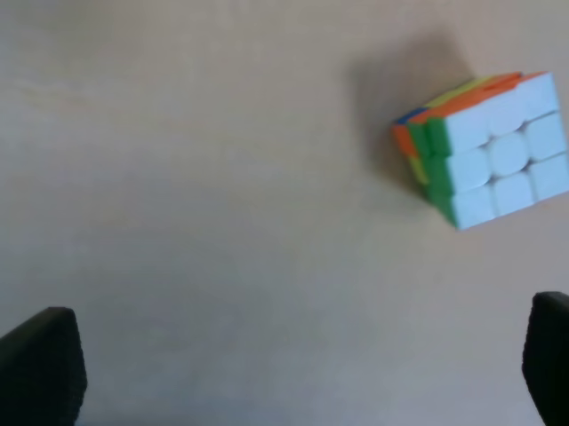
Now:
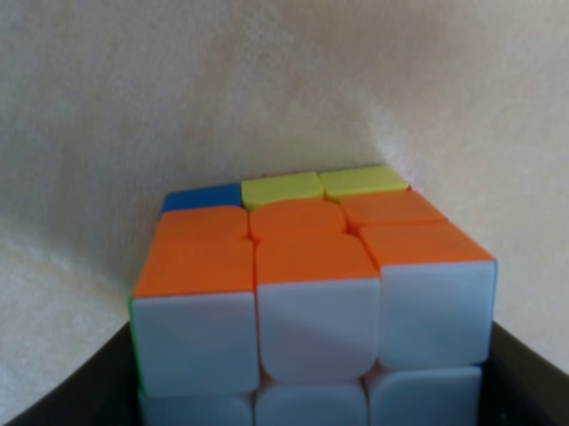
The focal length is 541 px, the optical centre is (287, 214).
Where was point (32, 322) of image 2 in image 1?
[342, 196]
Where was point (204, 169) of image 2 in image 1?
[410, 104]
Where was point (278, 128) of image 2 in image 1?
[439, 78]
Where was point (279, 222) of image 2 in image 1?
[472, 94]
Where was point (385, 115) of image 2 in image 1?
[483, 63]
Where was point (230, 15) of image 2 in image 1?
[414, 35]
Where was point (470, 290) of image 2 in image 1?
[552, 85]
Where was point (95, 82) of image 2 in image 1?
[363, 75]
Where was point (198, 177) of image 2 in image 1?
[408, 108]
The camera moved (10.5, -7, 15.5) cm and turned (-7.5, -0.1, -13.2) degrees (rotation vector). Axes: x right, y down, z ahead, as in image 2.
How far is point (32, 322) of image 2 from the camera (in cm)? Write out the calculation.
In image 1: (342, 196)
Lens distortion: small
Without the rotation = (342, 196) rotated by (7.5, 0.1, 13.2) degrees = (354, 138)
Disparity in x = 354 − 32 = 322 px
Pixels from centre = 354 − 287 = 67 px
Depth = (focal length × move right − pixels from centre × move ahead) / disparity = (541 × 10.5 − 67 × 15.5) / 322 = (5680.5 − 1038.5) / 322 = 4642 / 322 = 14.4 cm
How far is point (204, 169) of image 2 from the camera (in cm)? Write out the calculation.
In image 1: (410, 104)
Lens distortion: small
Without the rotation = (410, 104) rotated by (7.5, 0.1, 13.2) degrees = (446, 61)
Disparity in x = 446 − 204 = 242 px
Pixels from centre = 446 − 287 = 159 px
Depth = (focal length × move right − pixels from centre × move ahead) / disparity = (541 × 10.5 − 159 × 15.5) / 242 = (5680.5 − 2464.5) / 242 = 3216 / 242 = 13.3 cm
